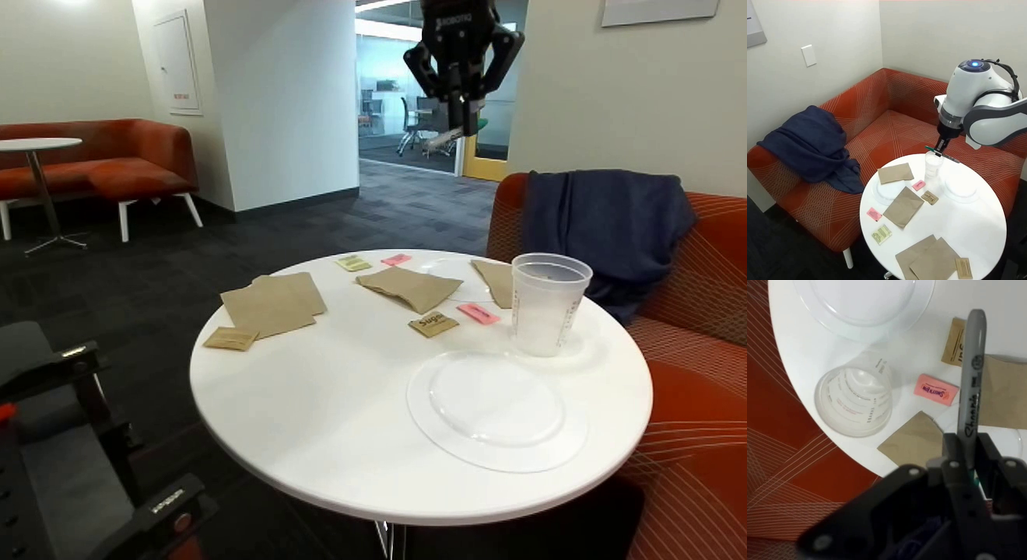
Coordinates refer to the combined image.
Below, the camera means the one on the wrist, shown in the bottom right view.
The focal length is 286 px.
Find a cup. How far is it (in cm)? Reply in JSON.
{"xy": [852, 400], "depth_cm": 41.3}
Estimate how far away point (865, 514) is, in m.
0.095
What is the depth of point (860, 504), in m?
0.100
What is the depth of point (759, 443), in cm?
87.5
